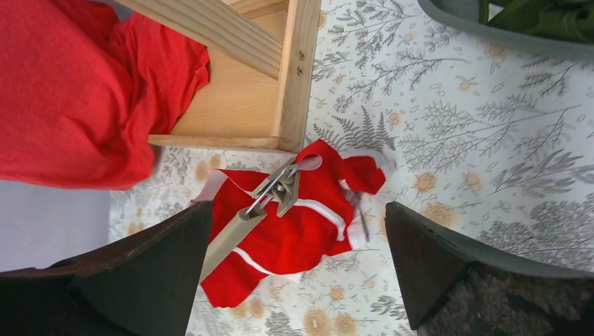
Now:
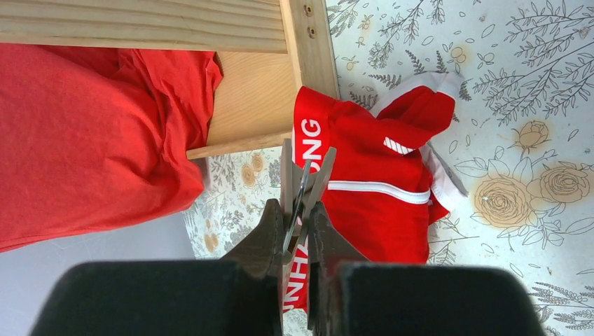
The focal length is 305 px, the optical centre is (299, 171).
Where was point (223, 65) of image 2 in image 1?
[212, 73]
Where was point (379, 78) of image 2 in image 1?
[338, 120]
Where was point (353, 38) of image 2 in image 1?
[327, 86]
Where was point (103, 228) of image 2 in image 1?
[32, 181]
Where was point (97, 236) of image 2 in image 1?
[7, 194]
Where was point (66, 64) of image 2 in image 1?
[61, 18]
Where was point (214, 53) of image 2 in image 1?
[208, 62]
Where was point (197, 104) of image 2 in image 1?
[175, 98]
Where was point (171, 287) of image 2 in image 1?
on the gripper
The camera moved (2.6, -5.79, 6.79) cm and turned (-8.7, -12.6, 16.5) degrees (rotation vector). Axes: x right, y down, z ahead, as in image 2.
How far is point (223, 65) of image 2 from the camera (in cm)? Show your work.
Same point in image 1: (212, 73)
Lens distortion: small
Without the rotation = (212, 73) rotated by (8.7, 12.6, -16.5) degrees = (247, 46)
Disparity in x = 247 - 223 = 24 px
Pixels from centre = 247 - 299 = -52 px
Depth = (focal length × move right - pixels from centre × move ahead) / disparity = (305 × 2.6 - (-52) × 6.79) / 24 = (793 - (-353.08)) / 24 = 1146.08 / 24 = 47.8 cm
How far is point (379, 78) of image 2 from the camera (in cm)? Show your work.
Same point in image 1: (338, 120)
Lens distortion: small
Without the rotation = (338, 120) rotated by (8.7, 12.6, -16.5) degrees = (387, 47)
Disparity in y = 47 - 78 = -31 px
Pixels from centre = 47 - 171 = -124 px
Depth = (focal length × move down - pixels from centre × move ahead) / disparity = (305 × (-5.79) - (-124) × 6.79) / (-31) = (-1765.95 - (-841.96)) / (-31) = -923.99 / (-31) = 29.8 cm
